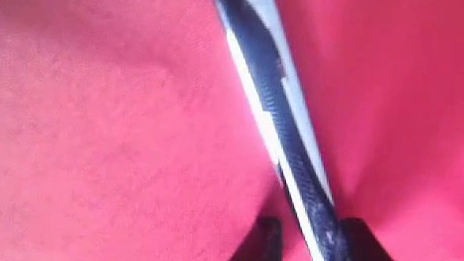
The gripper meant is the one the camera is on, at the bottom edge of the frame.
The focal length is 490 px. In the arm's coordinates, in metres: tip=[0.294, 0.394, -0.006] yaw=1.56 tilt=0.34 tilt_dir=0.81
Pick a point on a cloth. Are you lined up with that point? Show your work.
Cloth: pixel (457, 28)
Where the gripper would land: (309, 247)
Gap right in the picture ≈ 0.030 m
Gap up in the picture ≈ 0.054 m
Picture right, in the arm's axes = (cos(yaw), sin(yaw)) = (cos(1.56), sin(1.56)) = (0.011, 1.000)
Picture up, in the arm's axes = (-sin(yaw), cos(yaw)) = (-1.000, 0.011)
Move = gap right × picture right + gap up × picture up = 0.030 × (0.011, 1.000) + 0.054 × (-1.000, 0.011) = (-0.054, 0.031) m
Goal = tip + move = (0.294, 0.394) + (-0.054, 0.031) = (0.240, 0.425) m
Distance to move = √((-0.054)² + 0.031²) = 0.062 m
Lined up (within 0.02 m)? 0.062 ≥ 0.02, so no
